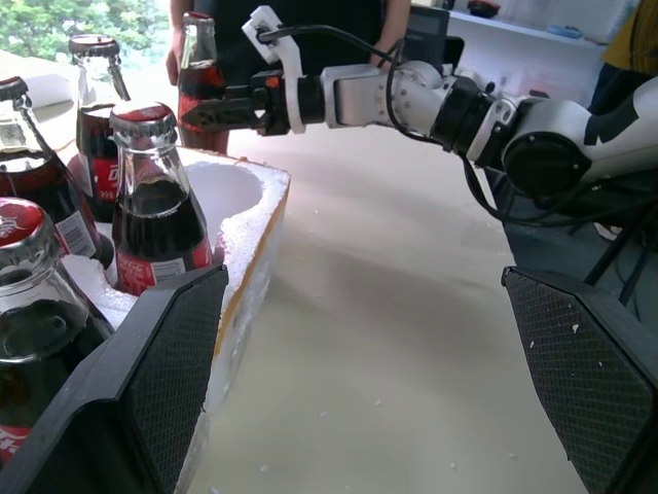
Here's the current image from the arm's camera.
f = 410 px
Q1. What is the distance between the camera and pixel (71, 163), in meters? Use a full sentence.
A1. In camera coordinates, pixel (71, 163) has a depth of 0.260m.

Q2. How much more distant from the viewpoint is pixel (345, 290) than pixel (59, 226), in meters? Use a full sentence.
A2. The front-to-back separation from pixel (59, 226) back to pixel (345, 290) is 0.142m.

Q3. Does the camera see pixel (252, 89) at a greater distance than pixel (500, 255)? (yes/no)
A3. no

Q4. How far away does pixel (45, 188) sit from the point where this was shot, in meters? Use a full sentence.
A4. The depth at pixel (45, 188) is 0.199m.

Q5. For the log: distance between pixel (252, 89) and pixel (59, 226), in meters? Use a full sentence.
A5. From pixel (252, 89) to pixel (59, 226) it is 0.217m.

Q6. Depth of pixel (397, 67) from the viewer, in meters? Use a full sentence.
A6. From the lens, pixel (397, 67) is about 0.355m away.

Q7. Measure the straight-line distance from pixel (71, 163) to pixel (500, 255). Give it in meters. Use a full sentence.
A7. The actual distance between pixel (71, 163) and pixel (500, 255) is close to 0.392m.

